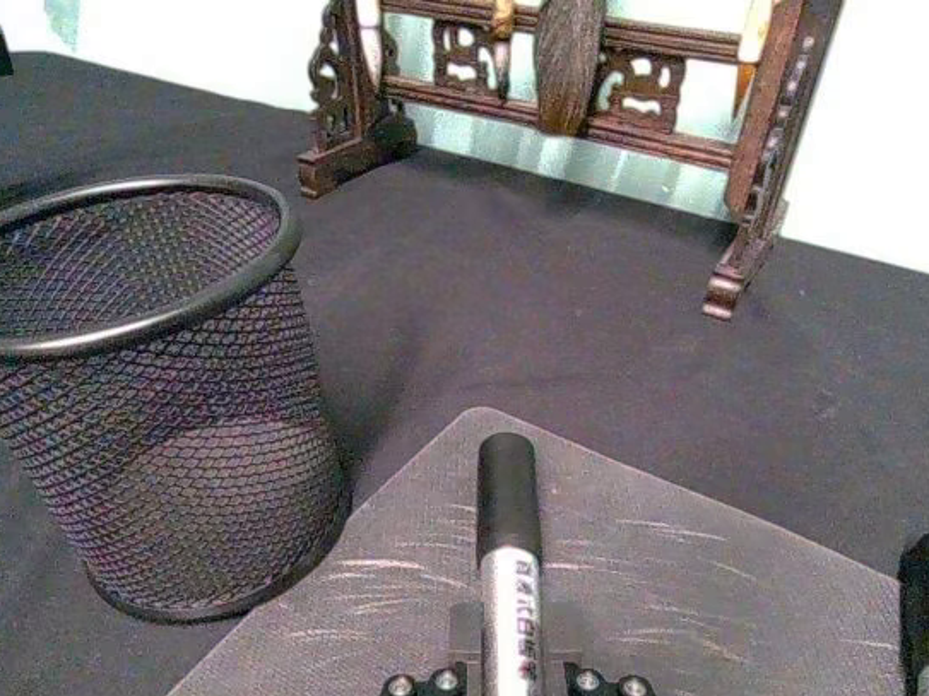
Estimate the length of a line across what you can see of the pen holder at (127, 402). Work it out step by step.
Physical size ≈ 12.4 cm
Edge pixels: (98, 183), (178, 620)
Apparent size = √((178 − 98)² + (620 − 183)²) = 444 px
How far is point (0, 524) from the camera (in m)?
0.213
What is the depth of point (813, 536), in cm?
21.2
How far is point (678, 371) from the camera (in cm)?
27.7
